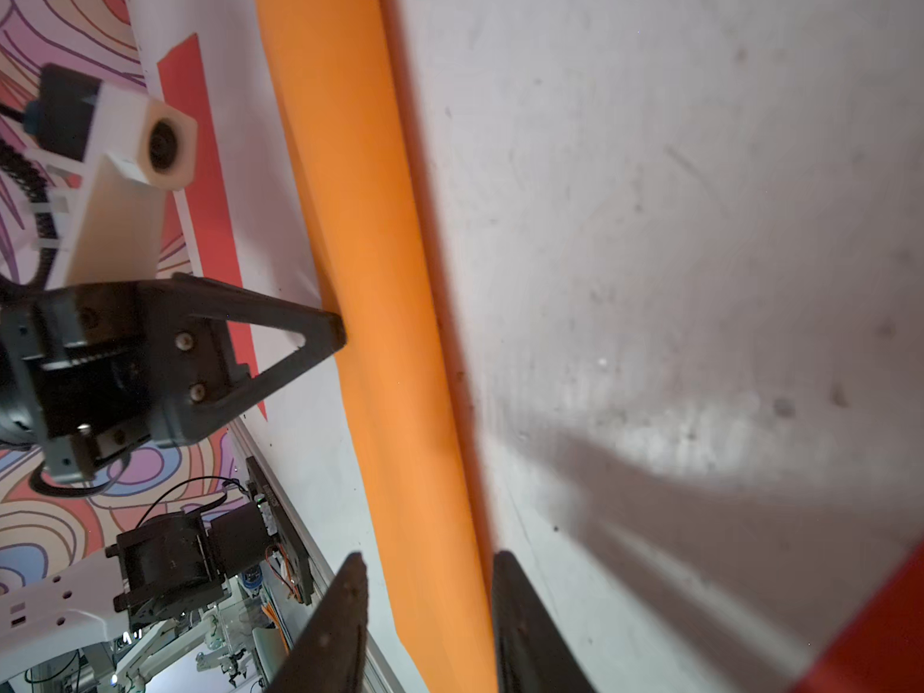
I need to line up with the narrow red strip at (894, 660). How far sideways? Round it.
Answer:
Something like 6 centimeters right.
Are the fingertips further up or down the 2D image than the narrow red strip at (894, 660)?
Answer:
The fingertips are further up in the 2D image.
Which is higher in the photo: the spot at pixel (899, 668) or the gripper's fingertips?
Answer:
In the photo, the gripper's fingertips appear higher than the spot at pixel (899, 668).
